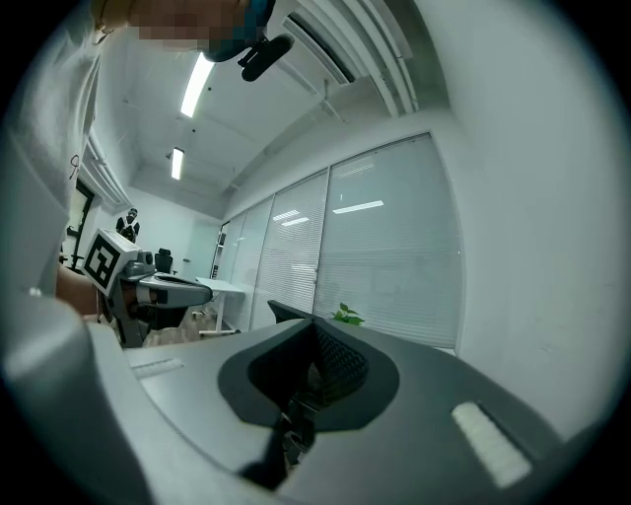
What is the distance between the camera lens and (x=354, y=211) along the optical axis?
126.2 centimetres

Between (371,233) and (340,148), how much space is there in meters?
1.154

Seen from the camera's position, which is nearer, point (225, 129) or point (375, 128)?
point (375, 128)

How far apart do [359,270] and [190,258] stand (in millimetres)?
4574

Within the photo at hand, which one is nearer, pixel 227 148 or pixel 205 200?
pixel 227 148

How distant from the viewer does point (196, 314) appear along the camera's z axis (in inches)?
91.46

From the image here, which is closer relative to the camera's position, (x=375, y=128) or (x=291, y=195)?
(x=375, y=128)

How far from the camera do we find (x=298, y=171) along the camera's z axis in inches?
78.72

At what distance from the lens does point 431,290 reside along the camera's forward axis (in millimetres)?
755

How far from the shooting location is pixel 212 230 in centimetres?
400.6

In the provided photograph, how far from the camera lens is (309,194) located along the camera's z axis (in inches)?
68.01

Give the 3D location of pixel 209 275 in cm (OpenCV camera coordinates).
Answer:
(-320.5, 83.8, 385.8)

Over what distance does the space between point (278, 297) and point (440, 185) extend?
182.3 centimetres

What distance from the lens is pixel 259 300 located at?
6.072ft

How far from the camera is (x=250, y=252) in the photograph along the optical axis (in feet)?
7.702

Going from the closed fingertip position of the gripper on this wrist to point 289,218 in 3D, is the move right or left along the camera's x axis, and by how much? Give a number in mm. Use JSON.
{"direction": "left", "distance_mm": 343}

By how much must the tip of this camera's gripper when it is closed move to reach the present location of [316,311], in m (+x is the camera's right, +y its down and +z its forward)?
(0.009, 0.506, 1.143)

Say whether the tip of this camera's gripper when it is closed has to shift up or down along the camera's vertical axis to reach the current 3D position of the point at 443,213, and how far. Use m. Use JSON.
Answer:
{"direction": "up", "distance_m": 0.277}

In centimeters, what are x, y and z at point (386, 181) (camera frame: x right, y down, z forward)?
(58.5, -54.8, 111.6)

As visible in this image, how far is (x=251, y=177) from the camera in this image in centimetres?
337.3

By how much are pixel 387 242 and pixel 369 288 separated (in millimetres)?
362

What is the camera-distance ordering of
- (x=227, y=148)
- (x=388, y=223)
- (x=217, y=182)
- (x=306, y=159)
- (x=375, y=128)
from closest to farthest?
1. (x=388, y=223)
2. (x=375, y=128)
3. (x=306, y=159)
4. (x=227, y=148)
5. (x=217, y=182)

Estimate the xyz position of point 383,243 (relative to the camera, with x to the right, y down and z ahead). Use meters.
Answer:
(0.487, -0.034, 1.040)

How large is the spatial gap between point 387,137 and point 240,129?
97.04 inches

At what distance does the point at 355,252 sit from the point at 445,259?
0.636 m

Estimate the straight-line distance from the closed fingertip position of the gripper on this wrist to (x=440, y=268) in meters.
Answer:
0.993

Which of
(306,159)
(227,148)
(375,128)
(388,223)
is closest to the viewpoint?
(388,223)
